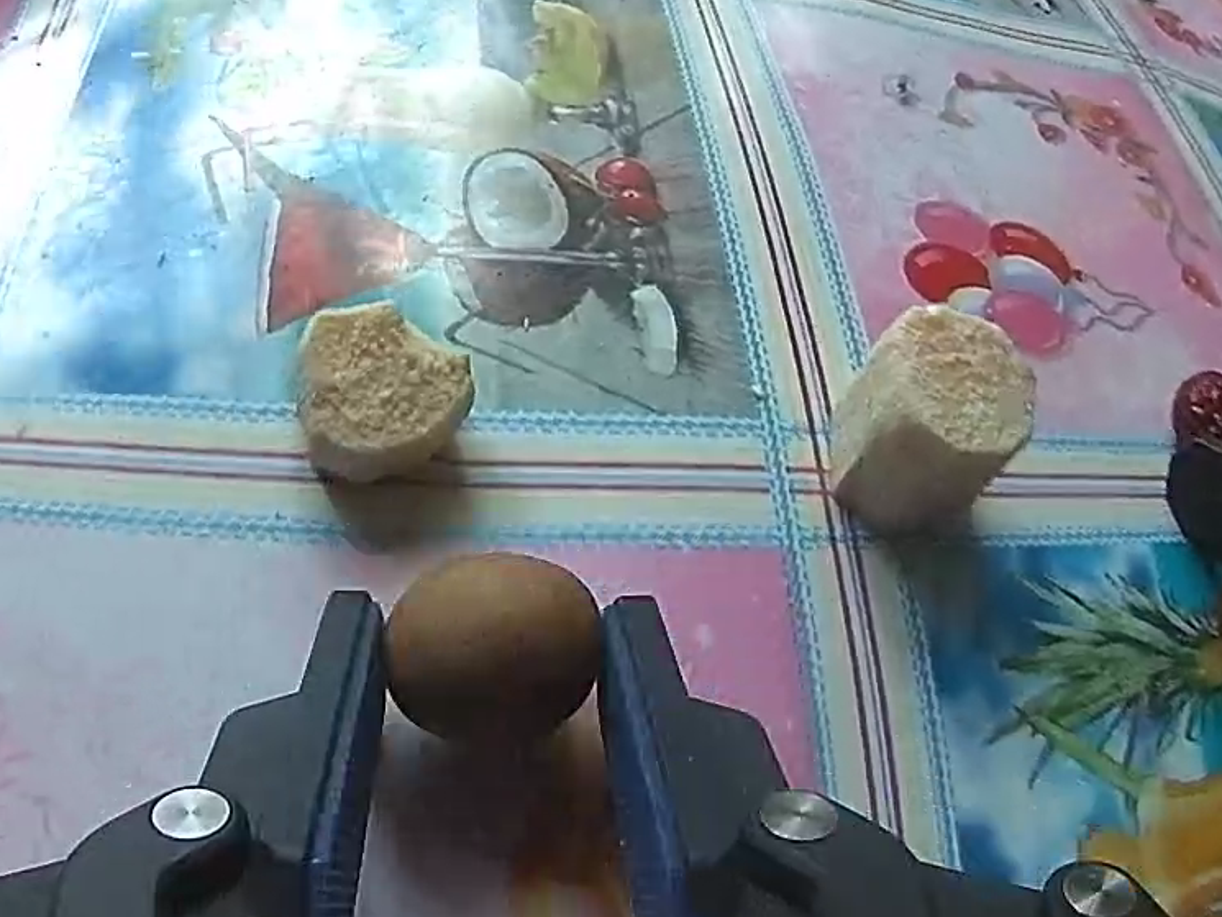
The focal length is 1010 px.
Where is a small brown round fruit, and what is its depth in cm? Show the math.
Location: (494, 638)
Edge pixels: (386, 648), (599, 648)
Apparent size = 599 - 386 = 213 px
Physical size ≈ 2.5 cm
Distance = focal length × physical size / apparent size = 1010 × 2.5 / 213 = 11.9 cm
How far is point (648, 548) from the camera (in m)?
0.15
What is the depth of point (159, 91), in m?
0.19
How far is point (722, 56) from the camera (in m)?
0.22
